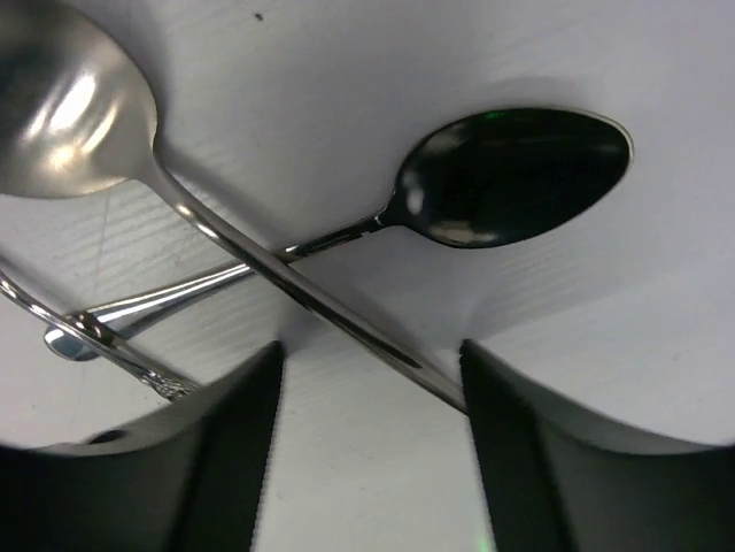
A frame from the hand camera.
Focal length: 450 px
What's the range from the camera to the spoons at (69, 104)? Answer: Roughly 3.2 inches
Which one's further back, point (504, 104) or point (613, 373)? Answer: Point (613, 373)
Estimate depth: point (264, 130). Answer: Roughly 4.1 inches
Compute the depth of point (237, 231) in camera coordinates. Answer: Roughly 4.7 inches
